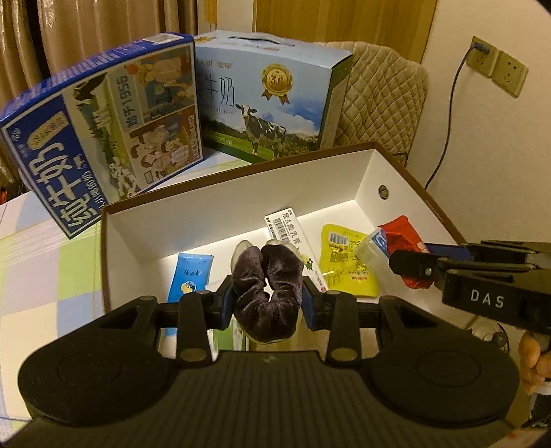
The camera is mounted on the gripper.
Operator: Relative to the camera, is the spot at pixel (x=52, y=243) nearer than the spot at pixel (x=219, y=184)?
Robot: No.
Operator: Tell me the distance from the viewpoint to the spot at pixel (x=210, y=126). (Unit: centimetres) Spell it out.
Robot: Forty-three centimetres.
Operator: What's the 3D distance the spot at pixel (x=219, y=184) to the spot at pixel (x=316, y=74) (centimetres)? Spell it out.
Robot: Eighteen centimetres.
